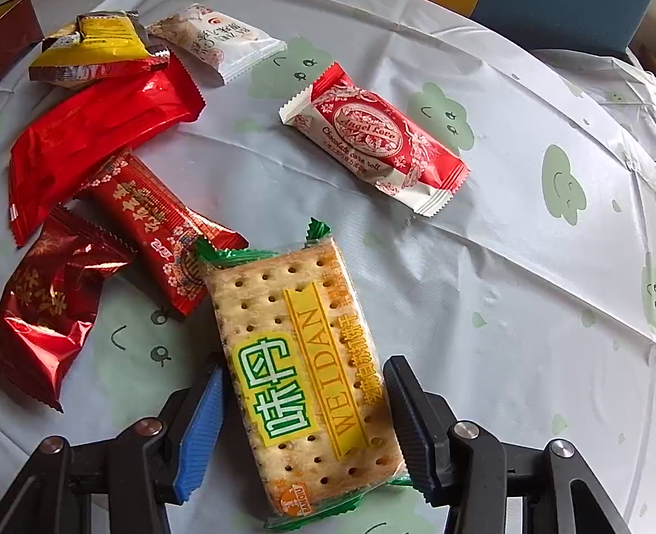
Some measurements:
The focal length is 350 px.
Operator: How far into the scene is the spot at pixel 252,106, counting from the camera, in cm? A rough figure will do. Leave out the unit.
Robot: 16
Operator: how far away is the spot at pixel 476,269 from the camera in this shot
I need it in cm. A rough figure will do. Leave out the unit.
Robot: 15
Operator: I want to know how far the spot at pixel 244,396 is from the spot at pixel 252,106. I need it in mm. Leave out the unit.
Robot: 140
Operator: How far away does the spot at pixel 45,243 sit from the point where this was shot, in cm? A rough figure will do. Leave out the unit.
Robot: 10
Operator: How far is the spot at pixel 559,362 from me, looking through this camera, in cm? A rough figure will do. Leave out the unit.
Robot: 14
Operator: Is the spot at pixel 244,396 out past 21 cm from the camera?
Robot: No.
